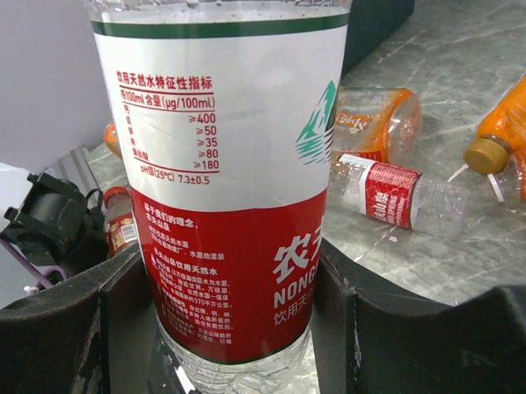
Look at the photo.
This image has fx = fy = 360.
Operator: As seen from the wrist camera, should the red cap near (115, 190) be pushed left or right so that it lines up with the gripper?
Robot: right
Operator: Hey, if I nudge the gripper 51 cm forward, are the fingertips going to end up short of the red cap near (115, 190)? Yes or no?
Robot: No
Operator: Does moving the red cap near (115, 190) to where the red label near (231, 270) is mean moving it farther from the camera or closer to the camera?
Robot: closer
Operator: In image coordinates, is the red cap near (115, 190) located right or left of the red label?
Robot: left
